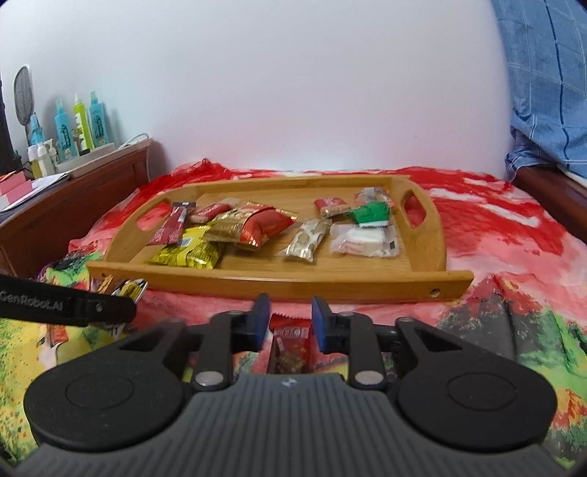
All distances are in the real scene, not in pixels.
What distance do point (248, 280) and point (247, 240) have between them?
0.05m

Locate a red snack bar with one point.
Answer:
(290, 341)

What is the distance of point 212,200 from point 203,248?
18.9 centimetres

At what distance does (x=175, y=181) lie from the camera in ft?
2.11

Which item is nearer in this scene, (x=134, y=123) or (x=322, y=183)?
(x=322, y=183)

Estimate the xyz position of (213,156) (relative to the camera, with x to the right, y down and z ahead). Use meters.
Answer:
(-0.214, -0.213, 0.696)

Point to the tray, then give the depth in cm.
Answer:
(279, 283), 19.8 cm

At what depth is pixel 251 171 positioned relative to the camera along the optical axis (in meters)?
0.64

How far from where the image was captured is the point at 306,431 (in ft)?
0.14

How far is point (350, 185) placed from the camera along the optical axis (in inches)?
15.96

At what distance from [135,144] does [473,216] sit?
0.76 metres

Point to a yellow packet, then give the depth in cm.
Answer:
(187,253), 24.5 cm

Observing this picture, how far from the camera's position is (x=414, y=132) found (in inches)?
21.90

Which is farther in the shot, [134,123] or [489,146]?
[134,123]

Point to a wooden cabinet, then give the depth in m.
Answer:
[73, 206], 0.434 m

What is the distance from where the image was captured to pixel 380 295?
189 mm

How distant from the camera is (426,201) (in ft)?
0.86

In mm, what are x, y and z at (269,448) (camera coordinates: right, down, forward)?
(-4, 37, 37)

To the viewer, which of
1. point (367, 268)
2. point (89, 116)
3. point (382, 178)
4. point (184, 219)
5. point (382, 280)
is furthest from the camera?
point (89, 116)

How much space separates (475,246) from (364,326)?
238mm

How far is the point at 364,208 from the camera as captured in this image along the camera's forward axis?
270mm
